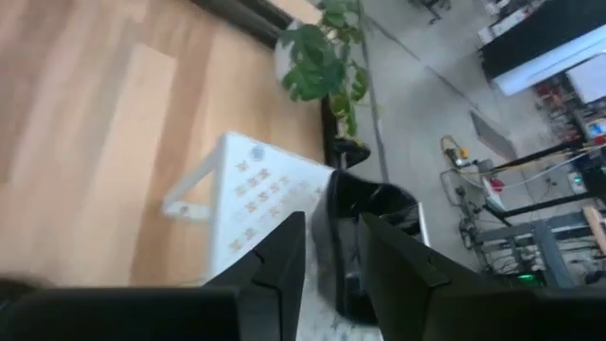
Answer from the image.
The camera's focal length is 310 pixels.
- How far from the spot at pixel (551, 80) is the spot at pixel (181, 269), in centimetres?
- 610.7 centimetres
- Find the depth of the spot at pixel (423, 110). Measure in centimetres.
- 300.7 centimetres
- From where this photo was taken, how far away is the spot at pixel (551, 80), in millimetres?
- 4700 millimetres
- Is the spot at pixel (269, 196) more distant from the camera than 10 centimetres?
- yes
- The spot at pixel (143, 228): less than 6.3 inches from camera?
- no
